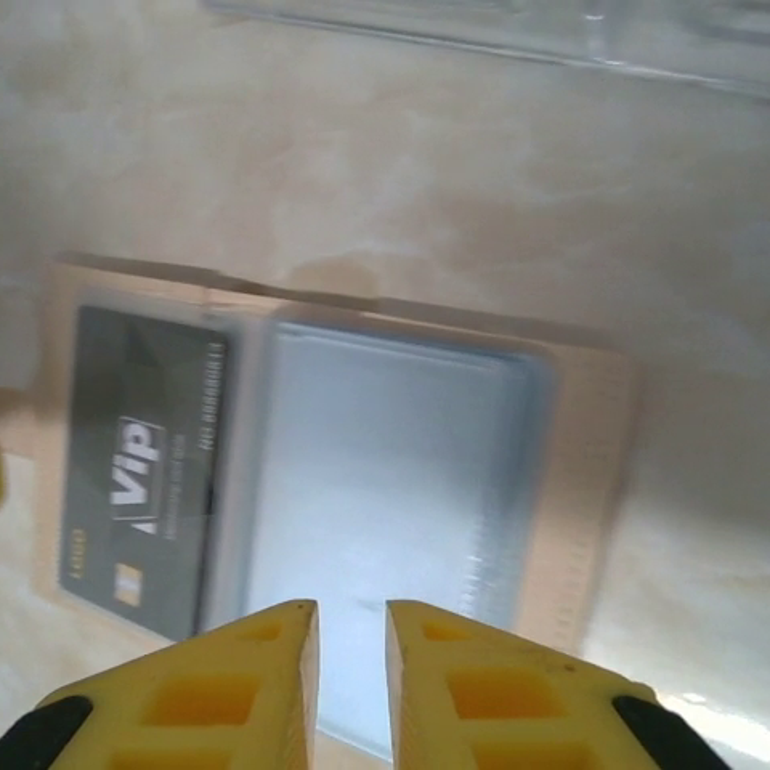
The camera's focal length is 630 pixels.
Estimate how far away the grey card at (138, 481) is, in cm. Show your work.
Actual size ≈ 8.4 cm
Edges: (125, 617), (154, 320)
Size in pixels = √((154 − 125)² + (617 − 320)²) = 298 px
Distance = focal length × actual size / size in pixels = 630 × 8.4 / 298 = 17.8 cm
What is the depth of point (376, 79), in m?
0.140
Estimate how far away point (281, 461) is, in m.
0.149
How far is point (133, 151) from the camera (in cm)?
17.0
